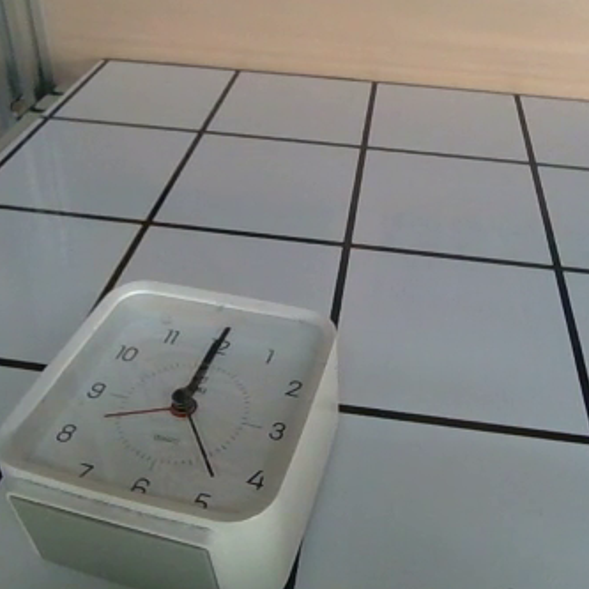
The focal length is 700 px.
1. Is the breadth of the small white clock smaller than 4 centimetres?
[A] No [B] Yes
A
